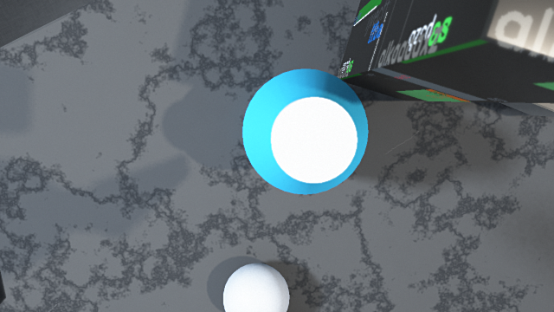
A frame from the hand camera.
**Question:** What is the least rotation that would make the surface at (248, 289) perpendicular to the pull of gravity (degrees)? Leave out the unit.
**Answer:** 37

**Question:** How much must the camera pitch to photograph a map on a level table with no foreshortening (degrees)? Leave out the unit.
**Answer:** 7

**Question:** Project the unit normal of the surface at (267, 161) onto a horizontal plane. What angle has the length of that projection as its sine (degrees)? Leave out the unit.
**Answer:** 61

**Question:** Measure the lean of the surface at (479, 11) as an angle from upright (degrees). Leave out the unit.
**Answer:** 0

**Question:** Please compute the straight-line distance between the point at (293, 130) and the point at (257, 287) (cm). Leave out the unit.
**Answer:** 13.3

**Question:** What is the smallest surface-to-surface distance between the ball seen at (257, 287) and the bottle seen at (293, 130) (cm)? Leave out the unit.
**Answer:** 6.0

